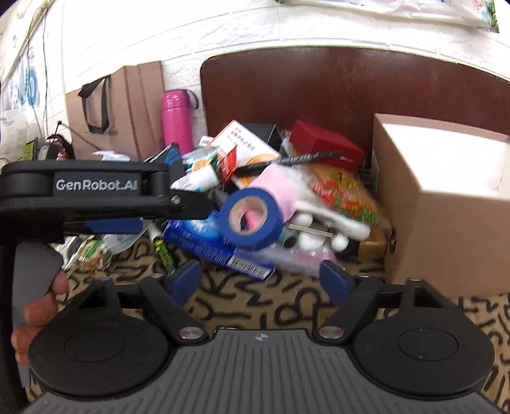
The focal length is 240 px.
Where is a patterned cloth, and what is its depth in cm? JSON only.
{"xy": [289, 301], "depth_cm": 20.4}
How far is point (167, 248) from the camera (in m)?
0.272
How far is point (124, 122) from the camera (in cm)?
44.0
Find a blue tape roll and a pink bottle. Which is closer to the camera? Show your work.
Blue tape roll: pixel (245, 200), depth ≈ 22.3 cm
Pink bottle: pixel (176, 105), depth ≈ 45.2 cm
Compare the depths: 22.3 < 45.2
Answer: blue tape roll
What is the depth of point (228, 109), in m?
0.457
